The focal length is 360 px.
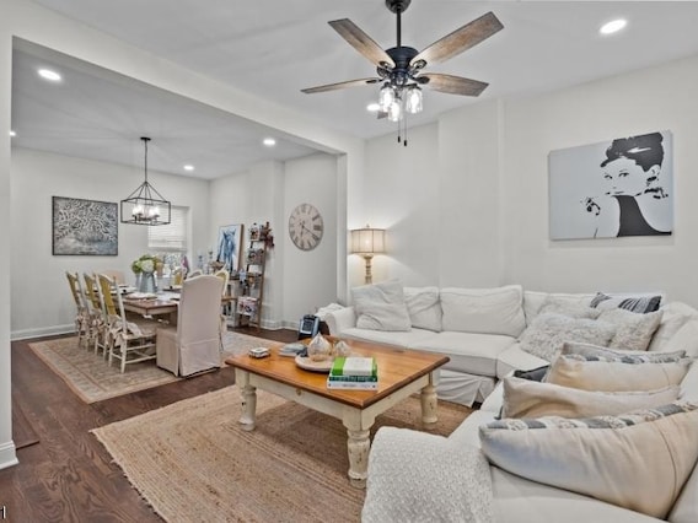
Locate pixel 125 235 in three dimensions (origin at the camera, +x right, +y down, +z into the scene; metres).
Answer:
(-3.89, -0.46, 6.12)

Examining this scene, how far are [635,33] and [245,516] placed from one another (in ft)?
12.9

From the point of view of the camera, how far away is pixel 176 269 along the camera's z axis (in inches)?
257

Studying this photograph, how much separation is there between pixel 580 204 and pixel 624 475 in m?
3.14

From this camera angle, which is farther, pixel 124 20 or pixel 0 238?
pixel 124 20

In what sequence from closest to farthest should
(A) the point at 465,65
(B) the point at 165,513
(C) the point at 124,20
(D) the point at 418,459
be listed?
(D) the point at 418,459
(B) the point at 165,513
(C) the point at 124,20
(A) the point at 465,65

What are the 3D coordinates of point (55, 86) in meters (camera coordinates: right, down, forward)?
(-2.70, -1.61, 3.21)

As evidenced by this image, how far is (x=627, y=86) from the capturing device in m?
3.23

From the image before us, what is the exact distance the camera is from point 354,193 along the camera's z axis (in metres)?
4.82

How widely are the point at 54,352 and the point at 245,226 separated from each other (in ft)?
10.9

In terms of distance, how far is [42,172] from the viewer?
5185 millimetres

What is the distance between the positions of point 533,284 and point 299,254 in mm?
3406

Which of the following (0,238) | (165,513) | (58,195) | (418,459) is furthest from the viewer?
(58,195)

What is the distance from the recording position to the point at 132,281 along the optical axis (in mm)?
6167

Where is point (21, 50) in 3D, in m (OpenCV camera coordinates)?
(-2.10, -1.35, 2.23)

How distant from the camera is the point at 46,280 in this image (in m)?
5.22

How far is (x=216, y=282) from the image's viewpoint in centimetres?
369

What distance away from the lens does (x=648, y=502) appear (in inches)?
32.8

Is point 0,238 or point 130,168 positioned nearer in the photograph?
point 0,238

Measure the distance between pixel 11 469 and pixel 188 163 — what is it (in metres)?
5.03

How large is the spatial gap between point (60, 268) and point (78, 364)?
92.7 inches

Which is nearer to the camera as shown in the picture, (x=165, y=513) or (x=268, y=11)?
(x=165, y=513)

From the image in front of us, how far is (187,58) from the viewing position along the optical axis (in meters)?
2.82
